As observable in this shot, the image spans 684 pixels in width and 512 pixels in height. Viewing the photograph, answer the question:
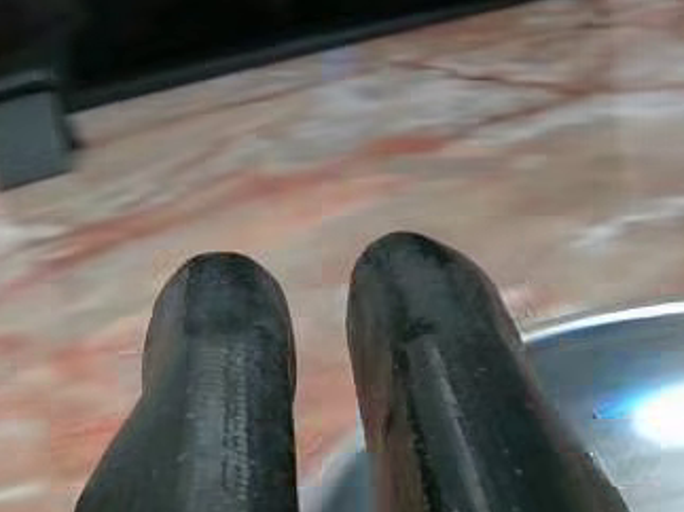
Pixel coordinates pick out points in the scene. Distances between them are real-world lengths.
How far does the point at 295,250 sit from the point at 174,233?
9.6 centimetres

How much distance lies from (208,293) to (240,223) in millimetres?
391

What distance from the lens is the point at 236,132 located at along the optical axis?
0.667 metres

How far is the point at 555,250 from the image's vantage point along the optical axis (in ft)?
1.214

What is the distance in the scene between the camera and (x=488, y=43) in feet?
2.453

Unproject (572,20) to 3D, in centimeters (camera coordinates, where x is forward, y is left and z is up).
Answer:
(76.0, -19.8, 20.5)

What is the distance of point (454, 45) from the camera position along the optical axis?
2.552ft

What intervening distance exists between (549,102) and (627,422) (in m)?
0.352

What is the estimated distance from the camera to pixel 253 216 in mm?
484

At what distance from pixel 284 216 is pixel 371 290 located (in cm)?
38.0

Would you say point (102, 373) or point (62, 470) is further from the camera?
point (102, 373)

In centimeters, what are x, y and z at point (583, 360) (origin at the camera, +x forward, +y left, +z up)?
(24.3, -6.6, -2.9)

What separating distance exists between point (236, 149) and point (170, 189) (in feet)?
0.247

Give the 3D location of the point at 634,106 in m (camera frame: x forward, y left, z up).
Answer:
(0.513, -0.168, 0.087)

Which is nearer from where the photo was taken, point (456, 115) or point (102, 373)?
point (102, 373)

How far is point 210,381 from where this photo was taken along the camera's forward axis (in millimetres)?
71

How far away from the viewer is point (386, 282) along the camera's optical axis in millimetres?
93

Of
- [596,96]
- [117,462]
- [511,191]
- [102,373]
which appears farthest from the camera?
[596,96]

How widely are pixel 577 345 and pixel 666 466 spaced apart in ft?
0.124

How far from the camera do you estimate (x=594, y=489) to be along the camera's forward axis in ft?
0.225

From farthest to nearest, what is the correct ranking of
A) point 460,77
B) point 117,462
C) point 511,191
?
1. point 460,77
2. point 511,191
3. point 117,462

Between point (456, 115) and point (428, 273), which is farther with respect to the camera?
point (456, 115)

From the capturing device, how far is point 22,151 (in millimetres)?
664
